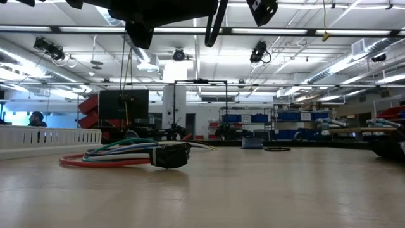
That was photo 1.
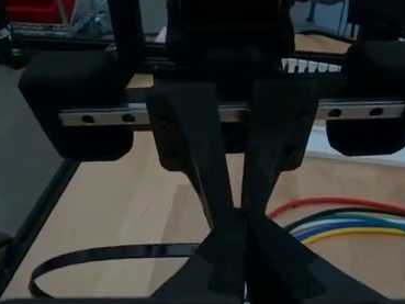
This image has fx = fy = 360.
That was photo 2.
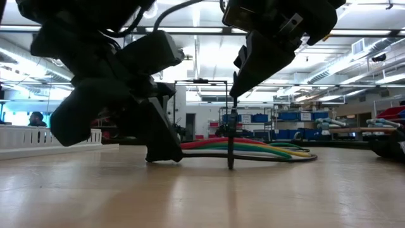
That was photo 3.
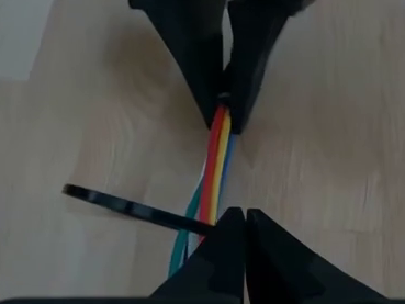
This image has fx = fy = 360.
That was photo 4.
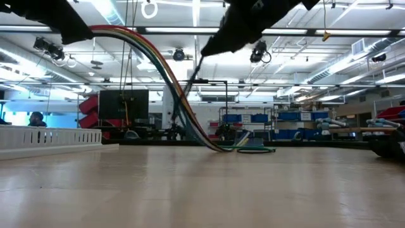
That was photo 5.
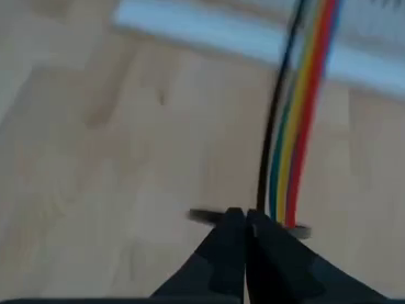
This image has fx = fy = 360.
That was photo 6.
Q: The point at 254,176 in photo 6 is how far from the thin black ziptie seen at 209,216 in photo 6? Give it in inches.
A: 2.1 inches
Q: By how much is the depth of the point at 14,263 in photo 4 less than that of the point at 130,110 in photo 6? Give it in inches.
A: 5.1 inches
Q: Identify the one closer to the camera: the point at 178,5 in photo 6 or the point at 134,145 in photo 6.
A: The point at 134,145 in photo 6
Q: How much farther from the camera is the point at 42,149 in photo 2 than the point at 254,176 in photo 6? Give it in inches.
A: 51.9 inches
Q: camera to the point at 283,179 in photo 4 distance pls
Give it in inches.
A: 8.0 inches
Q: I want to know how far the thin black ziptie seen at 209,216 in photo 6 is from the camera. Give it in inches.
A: 11.0 inches
